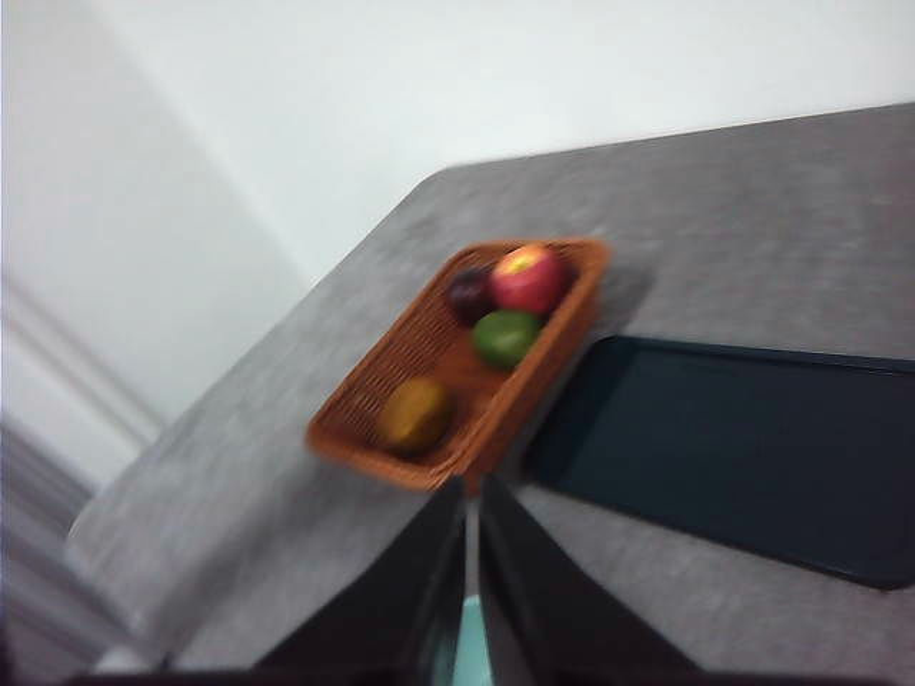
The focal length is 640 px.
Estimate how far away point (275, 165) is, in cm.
138.2
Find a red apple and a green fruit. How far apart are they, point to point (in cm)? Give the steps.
Red apple: pixel (529, 279), depth ≈ 57.6 cm
Green fruit: pixel (506, 332), depth ≈ 56.0 cm
Offset across the image ≈ 5.2 cm
Depth offset = 57.6 - 56.0 = 1.6 cm
Distance = √(offset across the image² + depth offset²) = √(5.2² + 1.6²) = 5.4 cm
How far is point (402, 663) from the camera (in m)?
0.068
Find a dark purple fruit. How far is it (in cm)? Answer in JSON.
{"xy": [468, 296], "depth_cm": 61.5}
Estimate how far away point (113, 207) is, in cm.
133.7
